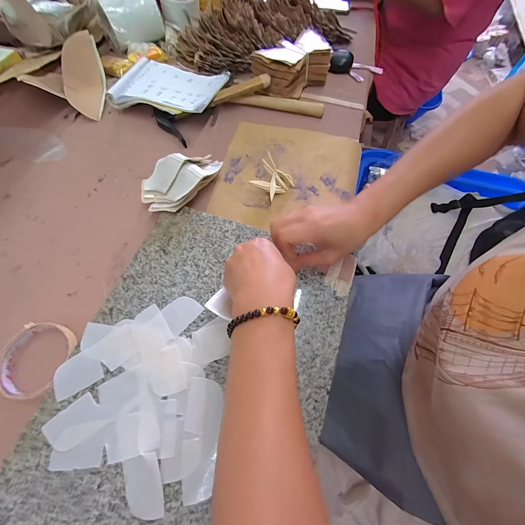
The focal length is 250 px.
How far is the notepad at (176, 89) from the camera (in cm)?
50.5
